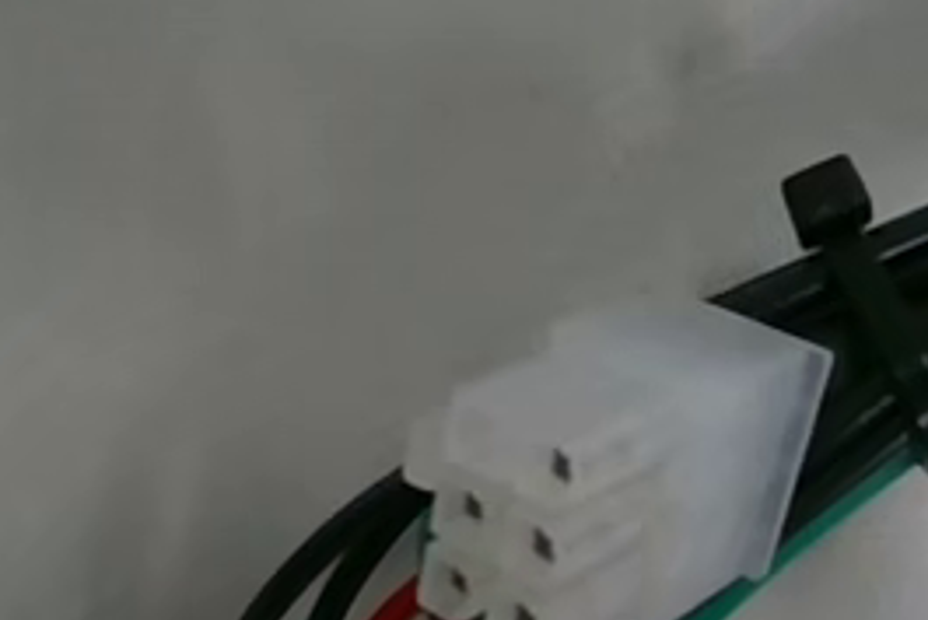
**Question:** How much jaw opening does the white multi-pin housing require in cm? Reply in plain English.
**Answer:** 1.7cm, roughly.

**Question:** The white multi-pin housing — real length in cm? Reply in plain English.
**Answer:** Somewhere around 2.5cm.

